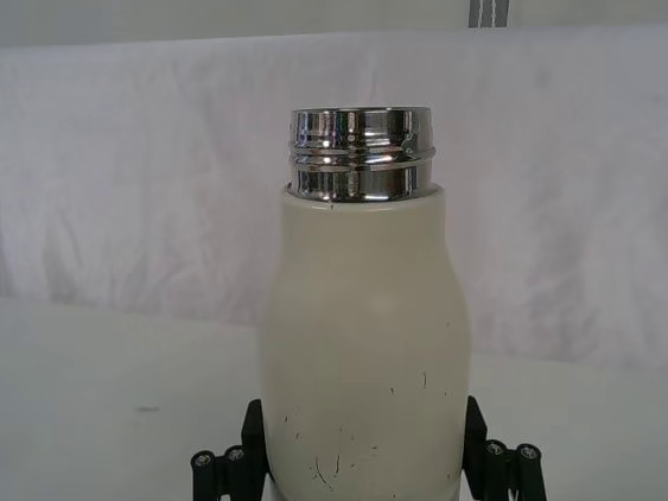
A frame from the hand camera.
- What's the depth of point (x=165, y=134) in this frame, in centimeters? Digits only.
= 55.5
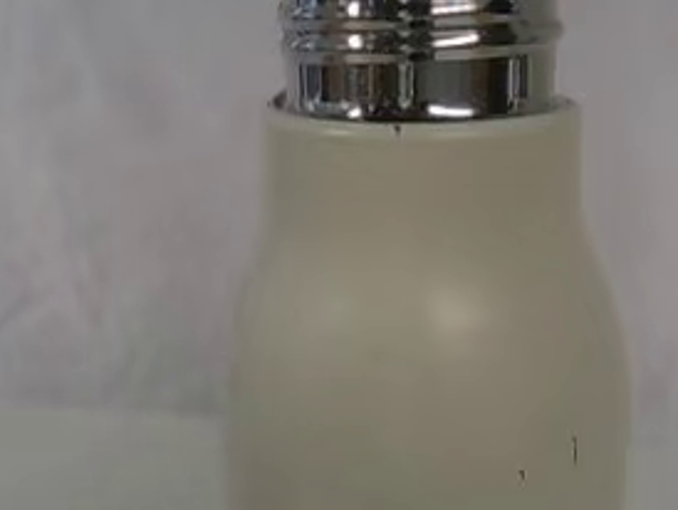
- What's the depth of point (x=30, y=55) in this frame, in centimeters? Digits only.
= 56.7
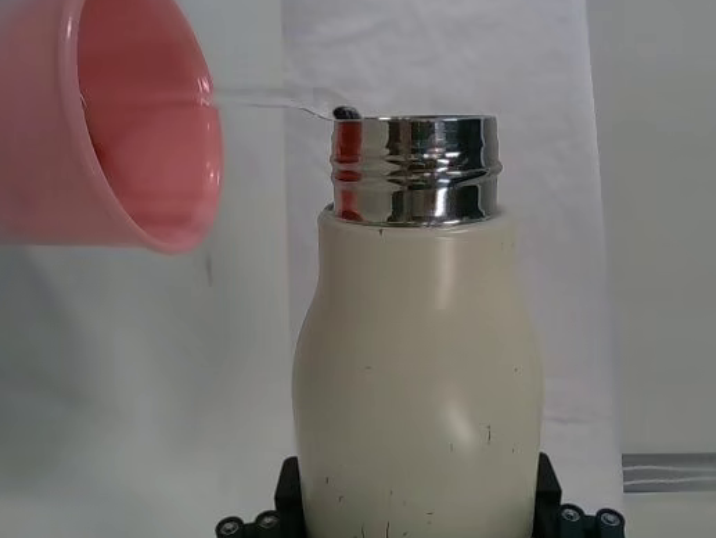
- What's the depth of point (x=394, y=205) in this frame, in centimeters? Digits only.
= 11.8
